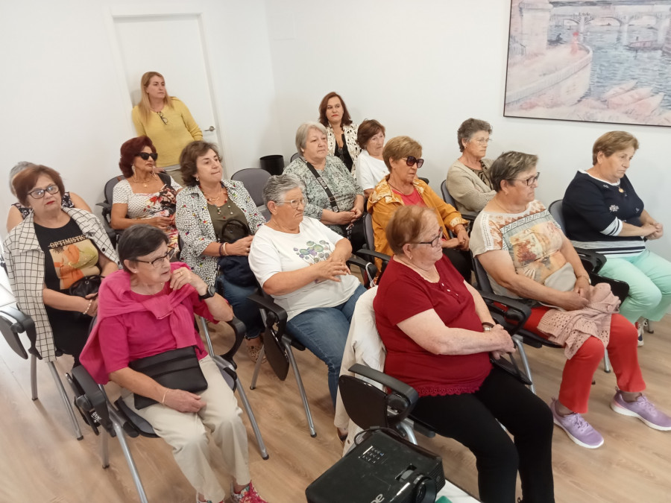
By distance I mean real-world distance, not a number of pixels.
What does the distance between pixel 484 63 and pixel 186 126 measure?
269 cm

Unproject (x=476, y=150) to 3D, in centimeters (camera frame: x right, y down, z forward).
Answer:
(98, -70, 348)

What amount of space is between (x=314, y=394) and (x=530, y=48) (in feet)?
8.92

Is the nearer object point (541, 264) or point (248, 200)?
point (541, 264)

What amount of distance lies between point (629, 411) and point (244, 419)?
193 centimetres

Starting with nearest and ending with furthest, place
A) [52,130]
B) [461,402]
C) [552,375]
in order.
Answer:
1. [461,402]
2. [552,375]
3. [52,130]

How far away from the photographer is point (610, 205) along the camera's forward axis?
9.43ft

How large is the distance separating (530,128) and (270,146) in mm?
2932

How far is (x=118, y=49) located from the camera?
4332mm

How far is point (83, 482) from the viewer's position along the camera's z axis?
7.65 ft

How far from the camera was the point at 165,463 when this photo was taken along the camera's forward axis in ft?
7.89

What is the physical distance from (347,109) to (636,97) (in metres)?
2.38

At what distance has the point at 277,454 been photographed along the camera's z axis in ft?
7.88

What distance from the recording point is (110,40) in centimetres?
427

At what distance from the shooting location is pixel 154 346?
2.07 metres

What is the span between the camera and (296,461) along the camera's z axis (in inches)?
92.4

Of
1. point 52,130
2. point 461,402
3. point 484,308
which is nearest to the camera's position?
point 461,402

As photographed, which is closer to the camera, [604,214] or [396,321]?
[396,321]

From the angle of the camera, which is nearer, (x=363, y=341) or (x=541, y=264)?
(x=363, y=341)

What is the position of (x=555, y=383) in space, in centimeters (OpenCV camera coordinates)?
(119, 71, 271)

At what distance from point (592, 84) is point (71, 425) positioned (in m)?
3.73

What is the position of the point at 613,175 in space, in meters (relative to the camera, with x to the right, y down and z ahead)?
(1.57, -0.43, 2.82)

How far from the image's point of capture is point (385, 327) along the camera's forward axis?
6.31 ft
